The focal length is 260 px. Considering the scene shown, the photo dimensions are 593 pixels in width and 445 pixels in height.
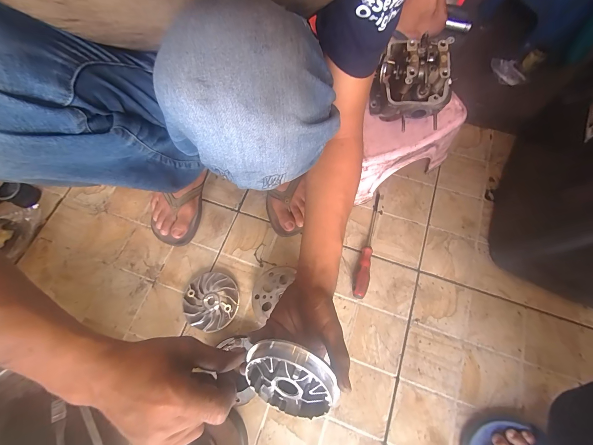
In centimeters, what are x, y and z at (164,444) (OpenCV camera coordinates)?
(-10.8, 18.3, 21.3)

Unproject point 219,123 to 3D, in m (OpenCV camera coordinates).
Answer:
(-0.049, -0.063, 0.165)

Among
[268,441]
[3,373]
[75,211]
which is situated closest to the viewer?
[268,441]

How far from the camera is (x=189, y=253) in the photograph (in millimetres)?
553

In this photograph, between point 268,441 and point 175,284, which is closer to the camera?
point 268,441

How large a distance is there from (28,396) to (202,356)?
1.693 feet

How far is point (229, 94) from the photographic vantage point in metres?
0.156

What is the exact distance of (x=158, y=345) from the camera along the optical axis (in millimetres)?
239

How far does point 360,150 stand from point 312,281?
7.80 inches

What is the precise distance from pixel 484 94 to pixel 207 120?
82.7 centimetres

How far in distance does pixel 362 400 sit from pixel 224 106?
0.507m

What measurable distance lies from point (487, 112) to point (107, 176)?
0.852m

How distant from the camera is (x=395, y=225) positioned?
55.9 cm

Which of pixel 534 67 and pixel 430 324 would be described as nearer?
pixel 430 324

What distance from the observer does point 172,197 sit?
54.6cm

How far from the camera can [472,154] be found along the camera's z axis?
606 millimetres

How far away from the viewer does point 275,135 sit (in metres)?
0.173

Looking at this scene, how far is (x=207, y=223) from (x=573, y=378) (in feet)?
2.431

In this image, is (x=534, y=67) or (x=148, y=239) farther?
(x=534, y=67)

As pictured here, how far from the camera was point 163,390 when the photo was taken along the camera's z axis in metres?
0.203

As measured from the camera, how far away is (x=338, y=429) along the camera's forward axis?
43.8 centimetres

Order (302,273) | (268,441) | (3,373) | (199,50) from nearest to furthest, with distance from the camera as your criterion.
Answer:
(199,50) → (302,273) → (268,441) → (3,373)

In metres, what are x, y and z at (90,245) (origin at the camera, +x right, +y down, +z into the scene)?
(-0.451, 0.050, 0.567)
